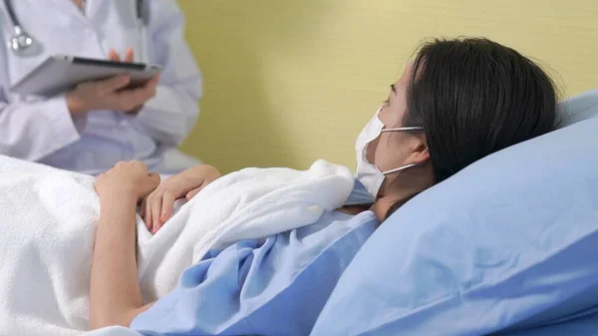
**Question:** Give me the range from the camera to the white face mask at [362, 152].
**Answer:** 154.6 cm

